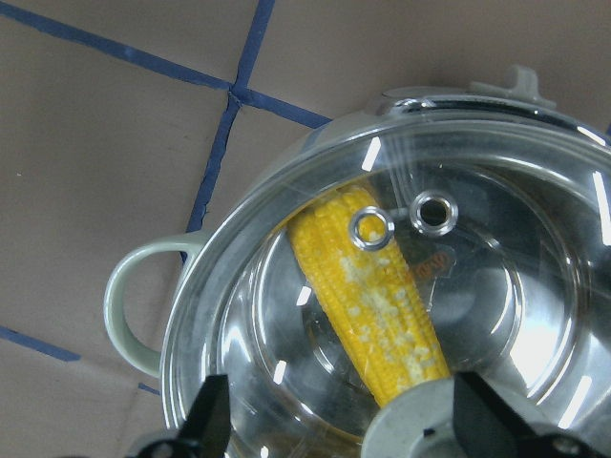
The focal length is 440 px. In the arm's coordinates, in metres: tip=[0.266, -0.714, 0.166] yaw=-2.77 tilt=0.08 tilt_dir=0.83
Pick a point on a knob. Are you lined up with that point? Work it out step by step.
Knob: pixel (420, 420)
Spot straight below the gripper: (340, 325)
Error right in the image ≈ 0.026 m
Error up in the image ≈ -0.004 m
Image right, in the arm's axes = (cos(yaw), sin(yaw)) = (cos(-2.77), sin(-2.77)) = (-0.932, -0.363)
Image up, in the arm's axes = (-sin(yaw), cos(yaw)) = (0.363, -0.932)
Move = error right · image right + error up · image up = 0.026 · (-0.932, -0.363) + (-0.004) · (0.363, -0.932) = (-0.026, -0.006) m
Goal = tip + move = (0.266, -0.714) + (-0.026, -0.006) = (0.240, -0.720) m
Length of the move = √((-0.026)² + (-0.006)²) = 0.027 m
Lined up (within 0.02 m)? 0.027 ≥ 0.02, so no
